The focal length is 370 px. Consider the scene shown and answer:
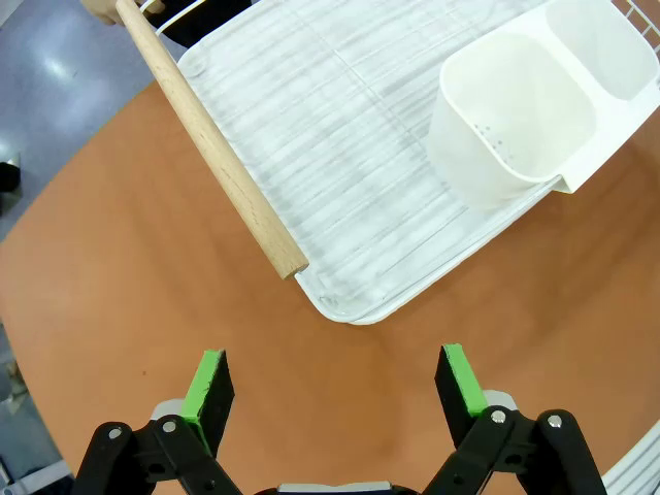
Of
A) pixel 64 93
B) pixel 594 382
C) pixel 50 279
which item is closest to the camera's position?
pixel 594 382

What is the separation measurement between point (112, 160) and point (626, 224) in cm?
50.5

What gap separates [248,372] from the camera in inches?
11.58

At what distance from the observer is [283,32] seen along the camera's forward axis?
0.319 m

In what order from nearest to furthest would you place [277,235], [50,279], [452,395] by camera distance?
[452,395] < [277,235] < [50,279]

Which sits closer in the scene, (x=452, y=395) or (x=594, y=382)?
(x=452, y=395)

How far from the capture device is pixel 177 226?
0.318m

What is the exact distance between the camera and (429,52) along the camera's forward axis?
300mm

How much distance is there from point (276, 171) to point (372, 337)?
15.6 centimetres

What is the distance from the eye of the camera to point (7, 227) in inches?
54.88

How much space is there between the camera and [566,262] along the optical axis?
0.268 m

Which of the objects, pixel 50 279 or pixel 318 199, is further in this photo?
pixel 50 279

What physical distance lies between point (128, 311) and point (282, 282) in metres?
0.156

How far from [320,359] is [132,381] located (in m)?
0.185

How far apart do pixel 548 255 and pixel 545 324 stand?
0.185 ft

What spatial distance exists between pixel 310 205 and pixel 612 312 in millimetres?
279

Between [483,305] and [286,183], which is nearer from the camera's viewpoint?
[483,305]

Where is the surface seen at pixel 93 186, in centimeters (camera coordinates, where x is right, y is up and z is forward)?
(-25.0, 7.1, 33.8)

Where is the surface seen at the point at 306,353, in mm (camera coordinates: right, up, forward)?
(-18, -79, 289)

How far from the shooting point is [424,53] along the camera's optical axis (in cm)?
30.0

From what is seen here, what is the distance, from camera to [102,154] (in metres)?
0.341

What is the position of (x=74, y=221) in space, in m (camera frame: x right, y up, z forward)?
(-0.273, 0.035, 0.338)

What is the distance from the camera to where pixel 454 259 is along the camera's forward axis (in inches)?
10.77
